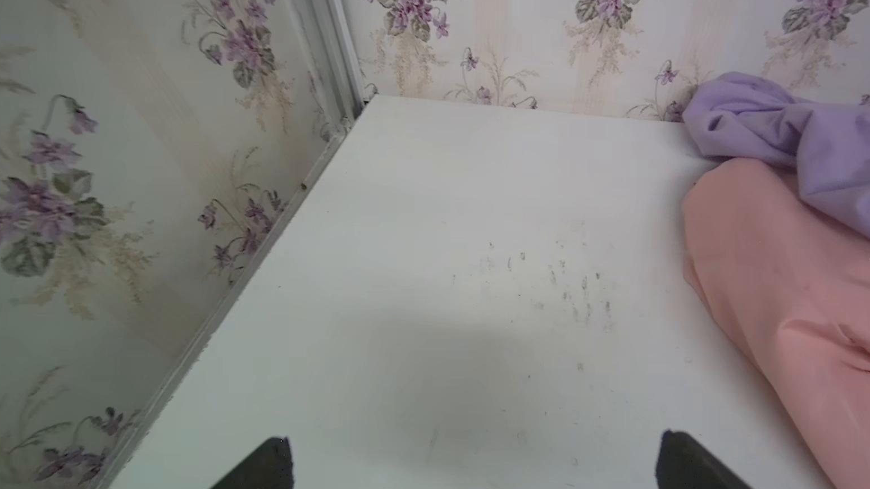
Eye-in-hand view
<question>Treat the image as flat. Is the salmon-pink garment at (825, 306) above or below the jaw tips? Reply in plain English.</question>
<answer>In the image, the salmon-pink garment at (825, 306) is above the jaw tips.</answer>
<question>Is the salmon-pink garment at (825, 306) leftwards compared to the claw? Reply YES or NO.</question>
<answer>NO</answer>
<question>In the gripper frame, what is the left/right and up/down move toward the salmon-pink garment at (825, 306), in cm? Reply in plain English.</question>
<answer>Move the gripper 18.9cm to the right and 3.4cm down.</answer>
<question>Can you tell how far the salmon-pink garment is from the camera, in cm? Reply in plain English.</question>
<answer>Around 20.4cm.</answer>
